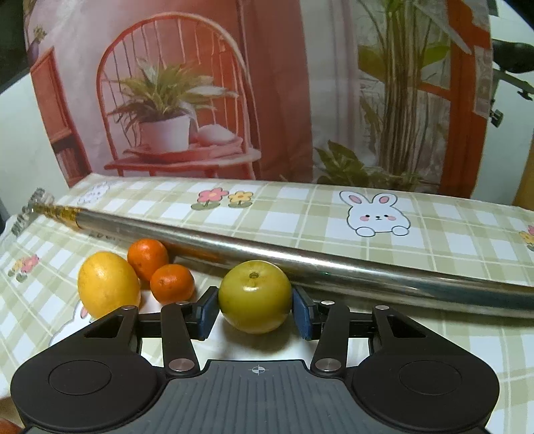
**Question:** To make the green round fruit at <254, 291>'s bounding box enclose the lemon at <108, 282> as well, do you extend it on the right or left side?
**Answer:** left

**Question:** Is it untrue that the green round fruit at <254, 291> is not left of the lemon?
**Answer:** no

